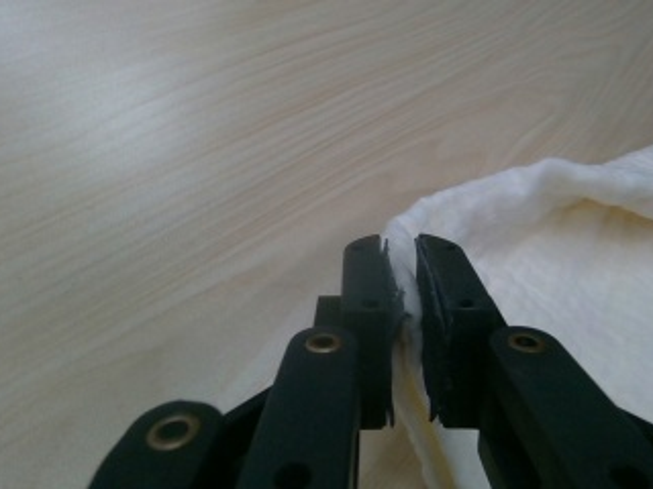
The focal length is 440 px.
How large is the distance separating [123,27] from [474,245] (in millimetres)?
230

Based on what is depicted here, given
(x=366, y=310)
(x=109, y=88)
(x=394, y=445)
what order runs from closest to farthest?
(x=366, y=310), (x=394, y=445), (x=109, y=88)

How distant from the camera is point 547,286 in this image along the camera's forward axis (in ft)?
0.56

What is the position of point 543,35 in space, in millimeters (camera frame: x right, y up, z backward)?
(161, 155, -315)

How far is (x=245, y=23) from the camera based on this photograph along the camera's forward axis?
0.28 m

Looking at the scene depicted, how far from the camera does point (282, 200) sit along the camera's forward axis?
19.2 centimetres

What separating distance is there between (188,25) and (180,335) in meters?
0.20

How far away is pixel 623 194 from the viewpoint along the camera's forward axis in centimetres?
18.4

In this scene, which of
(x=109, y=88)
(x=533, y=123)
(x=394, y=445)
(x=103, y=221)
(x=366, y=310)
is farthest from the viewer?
(x=533, y=123)

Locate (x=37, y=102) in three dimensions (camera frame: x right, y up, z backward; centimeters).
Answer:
(-13.2, 6.5, -21.2)

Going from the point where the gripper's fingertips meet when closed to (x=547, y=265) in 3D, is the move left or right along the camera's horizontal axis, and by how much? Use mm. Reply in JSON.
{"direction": "right", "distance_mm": 75}

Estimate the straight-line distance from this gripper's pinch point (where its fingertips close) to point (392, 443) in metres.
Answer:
0.06

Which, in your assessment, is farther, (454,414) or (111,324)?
(111,324)

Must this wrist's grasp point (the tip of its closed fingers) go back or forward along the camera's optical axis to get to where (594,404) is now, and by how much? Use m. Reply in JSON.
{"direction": "back", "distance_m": 0.058}

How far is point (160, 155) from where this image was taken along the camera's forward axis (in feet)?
0.66

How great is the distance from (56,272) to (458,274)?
14.2 cm

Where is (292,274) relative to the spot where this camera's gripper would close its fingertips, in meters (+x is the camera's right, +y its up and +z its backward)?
(-0.030, -0.004, -0.058)

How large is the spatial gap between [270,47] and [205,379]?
199 mm

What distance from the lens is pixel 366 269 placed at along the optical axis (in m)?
0.09

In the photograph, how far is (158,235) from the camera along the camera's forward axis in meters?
0.17

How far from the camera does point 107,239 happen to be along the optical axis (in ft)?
0.56

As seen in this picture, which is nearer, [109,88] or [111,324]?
[111,324]

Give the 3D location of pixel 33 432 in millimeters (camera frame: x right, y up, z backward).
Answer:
(-83, -54, -131)

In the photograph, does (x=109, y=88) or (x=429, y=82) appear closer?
(x=109, y=88)

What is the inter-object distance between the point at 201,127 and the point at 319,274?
0.320 feet

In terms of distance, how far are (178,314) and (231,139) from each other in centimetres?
9.2

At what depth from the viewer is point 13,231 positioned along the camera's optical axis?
16.9 cm
